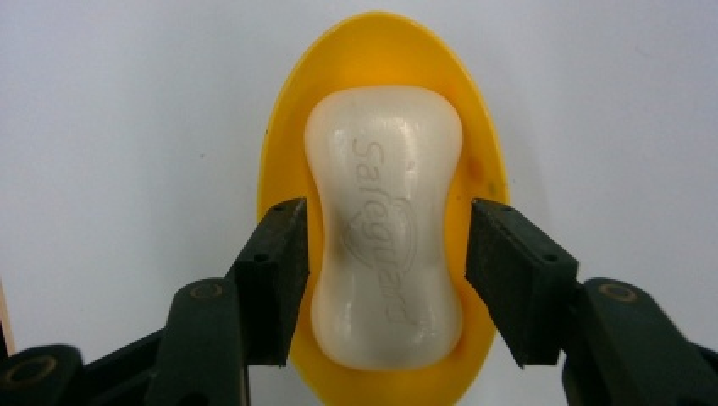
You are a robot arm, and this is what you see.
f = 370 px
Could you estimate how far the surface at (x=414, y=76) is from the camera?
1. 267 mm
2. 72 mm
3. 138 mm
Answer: 3
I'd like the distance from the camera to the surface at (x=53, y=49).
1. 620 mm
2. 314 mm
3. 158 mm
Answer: 3
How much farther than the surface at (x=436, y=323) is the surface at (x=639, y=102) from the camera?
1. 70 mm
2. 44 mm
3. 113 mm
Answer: 1
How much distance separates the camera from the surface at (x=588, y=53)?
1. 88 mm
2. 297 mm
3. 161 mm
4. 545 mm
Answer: 3
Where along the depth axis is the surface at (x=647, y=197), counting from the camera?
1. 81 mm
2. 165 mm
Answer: 2
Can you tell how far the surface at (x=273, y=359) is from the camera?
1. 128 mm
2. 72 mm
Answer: 2
